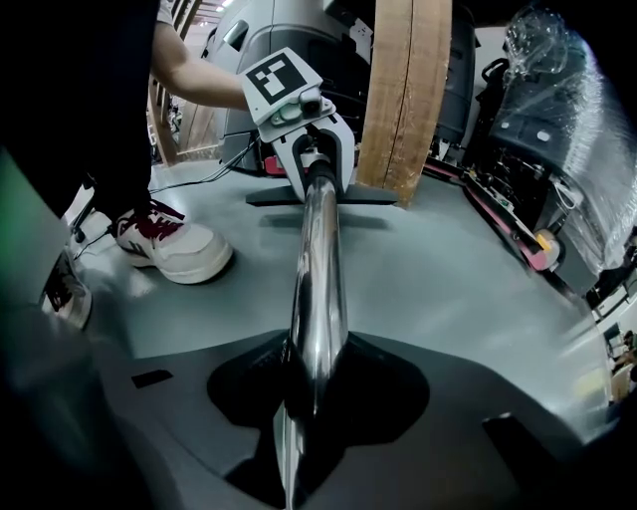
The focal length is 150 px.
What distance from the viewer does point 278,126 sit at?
0.504 feet

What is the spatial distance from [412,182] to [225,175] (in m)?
0.67

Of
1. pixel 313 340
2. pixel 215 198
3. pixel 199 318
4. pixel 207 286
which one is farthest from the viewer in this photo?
pixel 215 198

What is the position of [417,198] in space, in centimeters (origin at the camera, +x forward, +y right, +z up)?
(41.8, 31.5, 18.7)

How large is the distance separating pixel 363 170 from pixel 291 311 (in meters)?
0.36

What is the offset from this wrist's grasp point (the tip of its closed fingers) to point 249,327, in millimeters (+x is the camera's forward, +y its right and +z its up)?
(53, -76, -30)

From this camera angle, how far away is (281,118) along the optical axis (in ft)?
0.48

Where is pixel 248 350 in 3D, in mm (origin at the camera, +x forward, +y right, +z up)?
(66, -37, -48)

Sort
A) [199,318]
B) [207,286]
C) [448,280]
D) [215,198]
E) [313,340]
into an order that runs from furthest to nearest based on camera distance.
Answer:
[215,198] → [448,280] → [207,286] → [199,318] → [313,340]

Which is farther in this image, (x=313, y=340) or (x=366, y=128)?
(x=366, y=128)

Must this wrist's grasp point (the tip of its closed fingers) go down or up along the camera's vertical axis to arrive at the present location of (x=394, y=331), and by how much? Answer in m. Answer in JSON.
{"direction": "down", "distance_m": 0.037}

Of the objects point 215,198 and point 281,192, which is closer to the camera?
point 281,192

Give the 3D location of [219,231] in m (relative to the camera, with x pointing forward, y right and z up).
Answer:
(0.276, -0.207, 0.052)

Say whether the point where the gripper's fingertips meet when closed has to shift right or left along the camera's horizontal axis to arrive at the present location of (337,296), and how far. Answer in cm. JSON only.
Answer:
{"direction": "right", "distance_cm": 1.9}

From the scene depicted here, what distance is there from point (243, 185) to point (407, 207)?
497 millimetres

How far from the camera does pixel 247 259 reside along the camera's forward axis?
22.9 cm

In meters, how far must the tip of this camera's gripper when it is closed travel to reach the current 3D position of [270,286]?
0.11

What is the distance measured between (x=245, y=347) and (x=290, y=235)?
21.9cm

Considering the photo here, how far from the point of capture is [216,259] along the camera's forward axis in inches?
7.44

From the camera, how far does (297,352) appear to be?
0.08 metres

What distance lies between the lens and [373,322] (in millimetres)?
169

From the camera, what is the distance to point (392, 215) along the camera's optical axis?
1.087 ft

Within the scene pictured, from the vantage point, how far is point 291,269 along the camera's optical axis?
220 mm

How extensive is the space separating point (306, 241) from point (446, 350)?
216 mm

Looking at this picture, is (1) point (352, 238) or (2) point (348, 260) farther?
(1) point (352, 238)

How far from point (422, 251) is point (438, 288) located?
8.1 cm

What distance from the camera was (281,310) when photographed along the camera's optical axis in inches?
6.96
